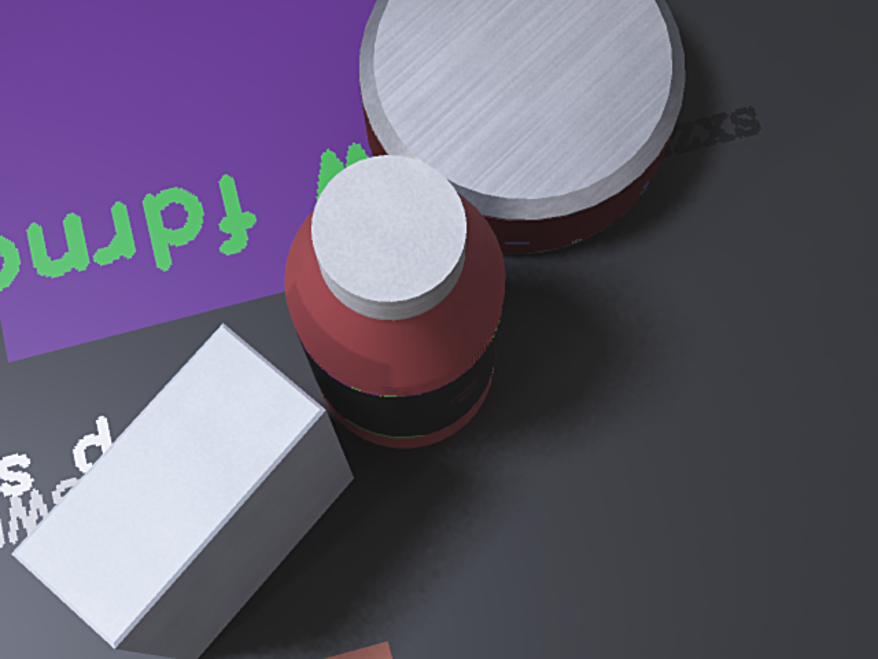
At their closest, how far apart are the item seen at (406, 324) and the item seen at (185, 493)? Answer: 0.9 cm.
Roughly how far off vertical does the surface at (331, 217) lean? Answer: 90 degrees.
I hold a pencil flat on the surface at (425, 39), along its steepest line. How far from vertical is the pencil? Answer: 90 degrees.
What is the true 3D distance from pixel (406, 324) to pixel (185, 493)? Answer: 5.5 cm.
